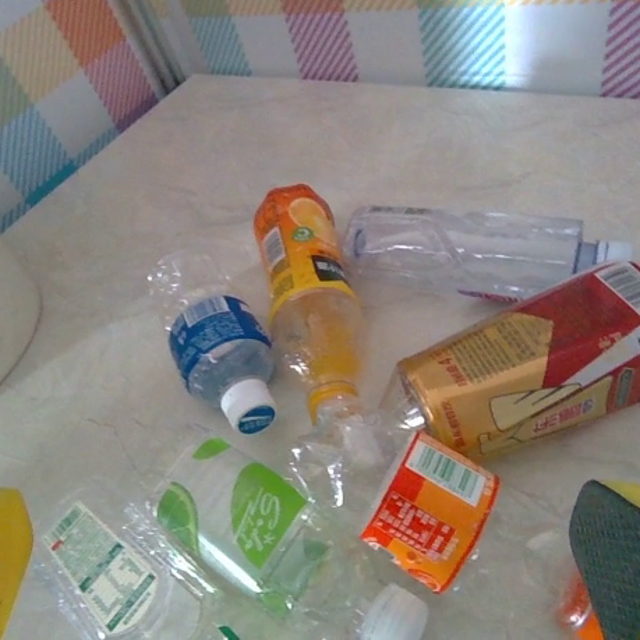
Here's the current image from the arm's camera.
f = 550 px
Splitting the photo down the middle, which half would be safe to throw away if the orange-red-label crushed bottle located at x=427, y=512 is needed, right or left? Left.
With the gripper at the image centre, which of its sides is less likely to bump the red-and-gold carton located at x=550, y=363, left or right? Left.
Excluding the object nearer the left edge of the view, which one remains, the orange-red-label crushed bottle located at x=427, y=512 or the blue-label bottle located at x=216, y=339? The orange-red-label crushed bottle.
Would pulling the blue-label bottle located at x=216, y=339 to the left bring it closer to the centre of the photo? No.
A vertical line starts at the photo's centre and slides sideways. To reach a side edge without ever crossing the red-and-gold carton located at x=550, y=363, which way should it slide, left or right? Left.
